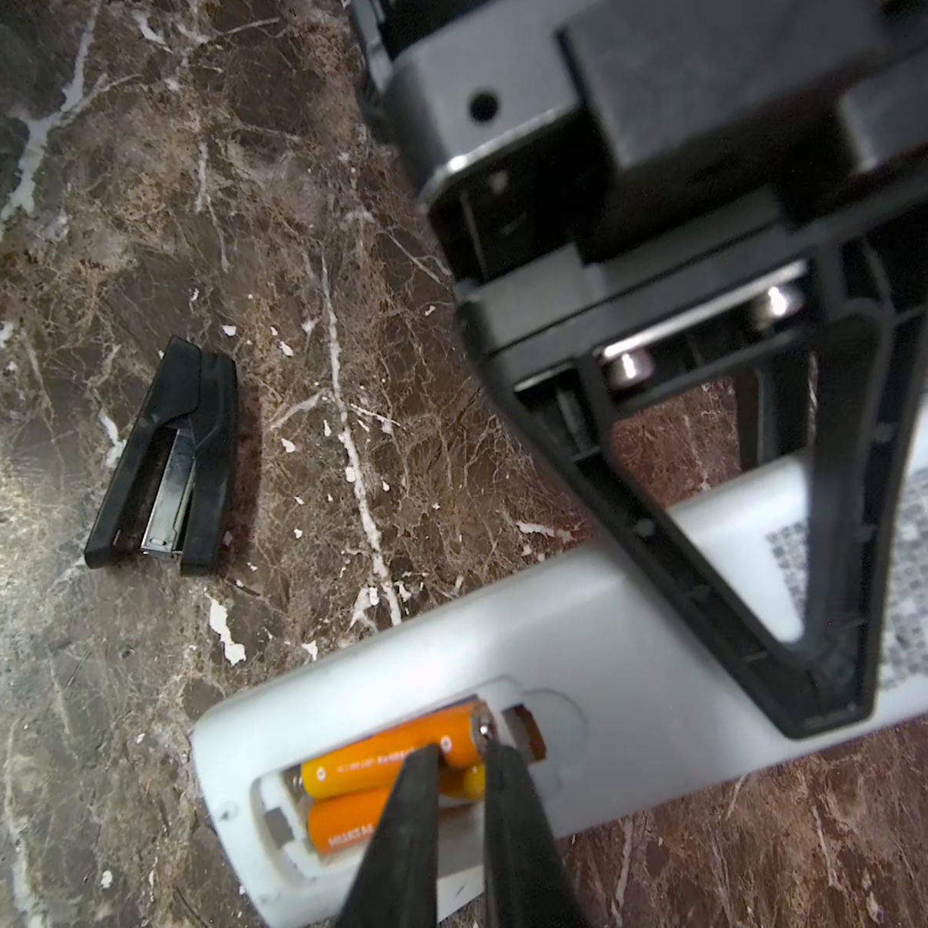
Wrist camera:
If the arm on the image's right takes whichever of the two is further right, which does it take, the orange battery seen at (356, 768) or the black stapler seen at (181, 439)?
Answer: the orange battery
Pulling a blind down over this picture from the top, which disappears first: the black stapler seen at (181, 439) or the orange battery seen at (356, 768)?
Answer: the black stapler
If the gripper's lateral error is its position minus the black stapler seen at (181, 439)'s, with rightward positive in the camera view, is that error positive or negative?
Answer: positive
